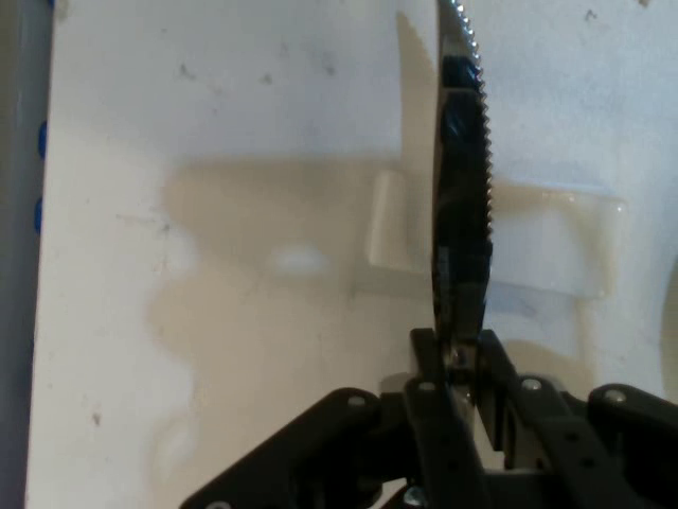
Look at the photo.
1. Out of the point at (563, 132) and the point at (161, 464), which one is the farther away?
(a) the point at (563, 132) (b) the point at (161, 464)
(b)
2. Need depth of the point at (364, 381) from the camera.
(a) 0.226 m (b) 0.434 m
(a)
3. How far does the point at (75, 177) lie from the point of view of this shot?
(a) 0.056 m (b) 0.028 m (c) 0.228 m (d) 0.113 m
(c)
4. Estimate the real-world distance between the point at (75, 177) and the point at (601, 345).
(a) 0.099 m (b) 0.188 m
(b)
5. I'm checking: the point at (226, 70) further than 0.1 m from the camera?
(a) No (b) Yes
(b)
6. How far away from the viewer does the point at (459, 48) sit?
(a) 0.035 m (b) 0.073 m (c) 0.150 m
(c)
7. Find the depth of the point at (601, 345).
(a) 0.053 m (b) 0.213 m (c) 0.026 m (d) 0.106 m
(b)
